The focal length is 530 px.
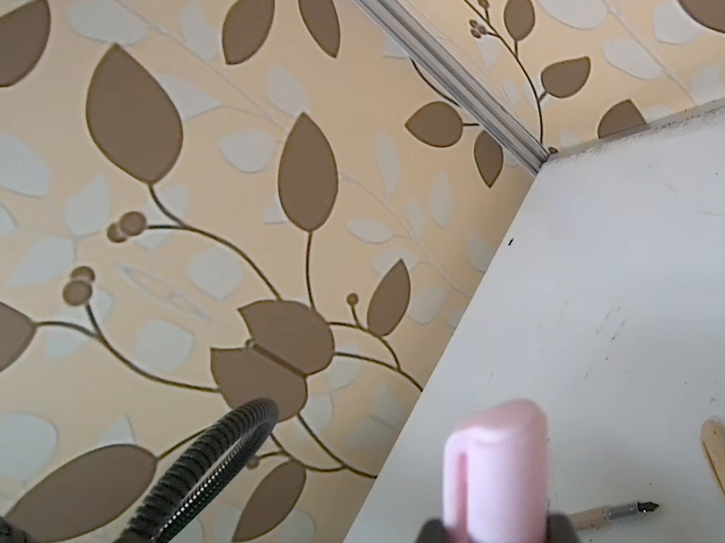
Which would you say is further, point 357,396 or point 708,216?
point 357,396

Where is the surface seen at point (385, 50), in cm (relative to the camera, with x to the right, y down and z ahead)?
(4.1, -31.9, 81.5)

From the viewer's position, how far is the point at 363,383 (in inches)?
31.61

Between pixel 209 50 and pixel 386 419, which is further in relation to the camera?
pixel 386 419

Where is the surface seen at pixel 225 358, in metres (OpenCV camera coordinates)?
(-0.164, 0.102, 0.752)

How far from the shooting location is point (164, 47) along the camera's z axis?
2.409 feet

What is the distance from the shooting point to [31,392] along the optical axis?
69.9 cm

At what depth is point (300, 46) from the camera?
779mm

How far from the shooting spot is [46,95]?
27.59 inches

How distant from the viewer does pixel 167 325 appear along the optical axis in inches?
28.88

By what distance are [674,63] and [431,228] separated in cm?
41.7

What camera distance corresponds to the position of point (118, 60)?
0.720m

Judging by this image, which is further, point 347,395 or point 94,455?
point 347,395

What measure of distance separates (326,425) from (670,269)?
1.692 ft

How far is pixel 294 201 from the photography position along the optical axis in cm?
77.7

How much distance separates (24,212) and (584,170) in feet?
2.193

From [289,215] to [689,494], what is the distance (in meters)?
0.590

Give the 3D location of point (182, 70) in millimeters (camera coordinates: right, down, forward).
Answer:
(-216, -242, 739)

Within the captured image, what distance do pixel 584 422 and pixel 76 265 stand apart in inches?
23.21

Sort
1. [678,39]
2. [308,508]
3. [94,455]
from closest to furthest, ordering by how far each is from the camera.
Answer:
1. [678,39]
2. [94,455]
3. [308,508]

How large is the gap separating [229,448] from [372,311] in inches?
23.52

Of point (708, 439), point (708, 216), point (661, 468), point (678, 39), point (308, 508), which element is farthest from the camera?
point (308, 508)

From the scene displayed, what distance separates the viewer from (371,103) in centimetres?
80.8
